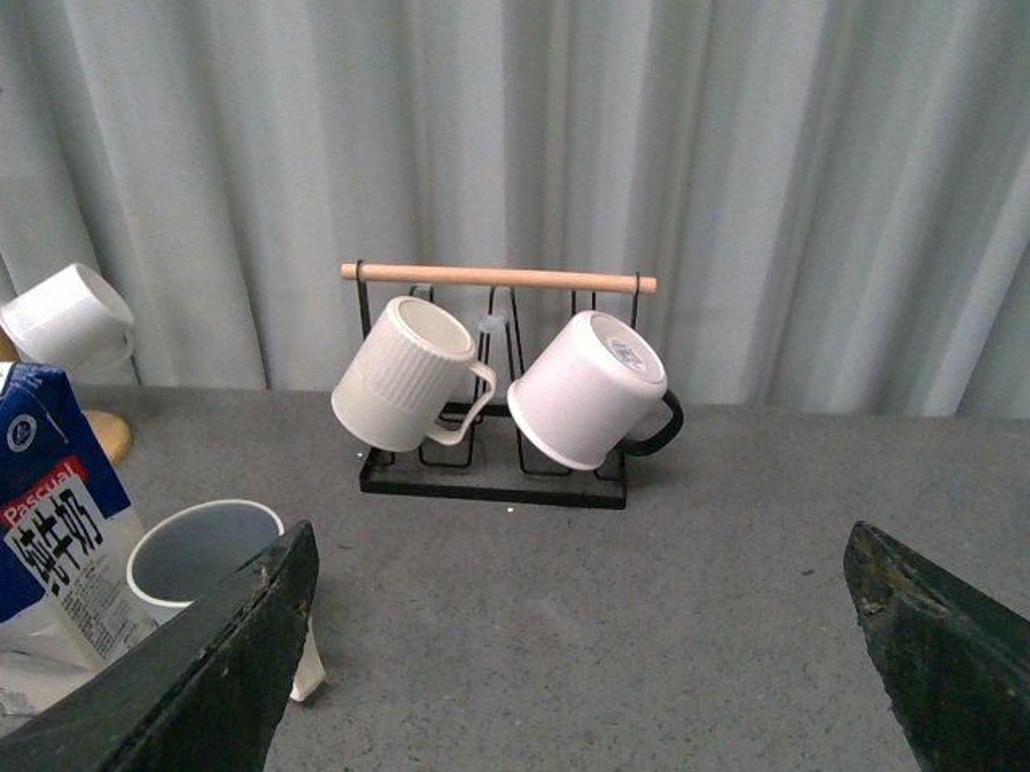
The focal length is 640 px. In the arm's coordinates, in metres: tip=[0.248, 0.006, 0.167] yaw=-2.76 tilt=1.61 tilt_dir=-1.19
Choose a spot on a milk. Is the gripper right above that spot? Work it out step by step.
Milk: at (57, 533)
Where the gripper would land: below the picture
Gap right in the picture ≈ -0.232 m
Gap up in the picture ≈ 0.159 m
Picture right, in the arm's axes = (cos(yaw), sin(yaw)) = (cos(-2.76), sin(-2.76)) = (-0.928, -0.372)
Picture up, in the arm's axes = (-sin(yaw), cos(yaw)) = (0.372, -0.928)
Move = gap right × picture right + gap up × picture up = -0.232 × (-0.928, -0.372) + 0.159 × (0.372, -0.928) = (0.274, -0.061) m
Goal = tip + move = (0.248, 0.006) + (0.274, -0.061) = (0.522, -0.055) m
Length of the move = √(0.274² + (-0.061)²) = 0.281 m
Lined up (within 0.02 m)? 0.281 ≥ 0.02, so no
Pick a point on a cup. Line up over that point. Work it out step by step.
Cup: at (200, 555)
Where the gripper would land: below the picture
Gap right in the picture ≈ -0.205 m
Gap up in the picture ≈ 0.217 m
Picture right, in the arm's axes = (cos(yaw), sin(yaw)) = (cos(-2.76), sin(-2.76)) = (-0.928, -0.372)
Picture up, in the arm's axes = (-sin(yaw), cos(yaw)) = (0.372, -0.928)
Move = gap right × picture right + gap up × picture up = -0.205 × (-0.928, -0.372) + 0.217 × (0.372, -0.928) = (0.271, -0.125) m
Goal = tip + move = (0.248, 0.006) + (0.271, -0.125) = (0.519, -0.119) m
Length of the move = √(0.271² + (-0.125)²) = 0.298 m
Already lined up (within 0.02 m)? 0.298 ≥ 0.02, so no
